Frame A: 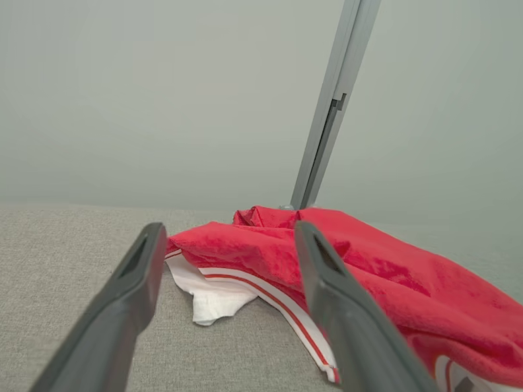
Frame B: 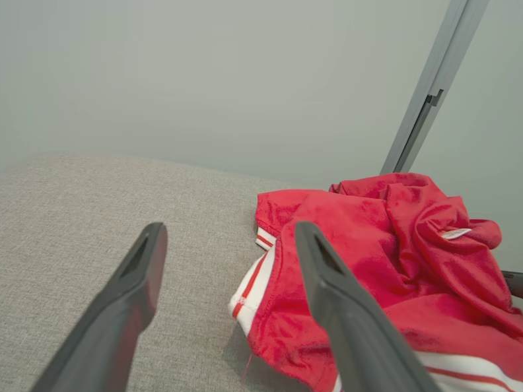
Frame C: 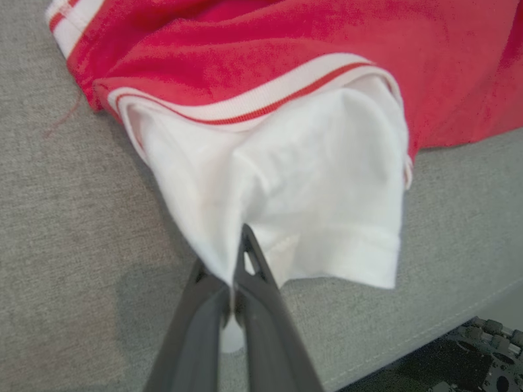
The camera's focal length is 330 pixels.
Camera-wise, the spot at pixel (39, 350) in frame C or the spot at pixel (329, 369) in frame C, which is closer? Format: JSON {"answer": "spot at pixel (39, 350) in frame C"}
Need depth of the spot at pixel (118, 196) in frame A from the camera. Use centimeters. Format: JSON {"answer_cm": 64.6}
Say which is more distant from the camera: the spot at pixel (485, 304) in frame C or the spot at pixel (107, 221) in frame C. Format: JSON {"answer": "spot at pixel (485, 304) in frame C"}
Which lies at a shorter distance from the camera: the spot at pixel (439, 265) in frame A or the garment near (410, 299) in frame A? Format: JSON {"answer": "garment near (410, 299) in frame A"}
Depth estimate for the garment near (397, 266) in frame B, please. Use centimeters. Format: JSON {"answer_cm": 29.1}
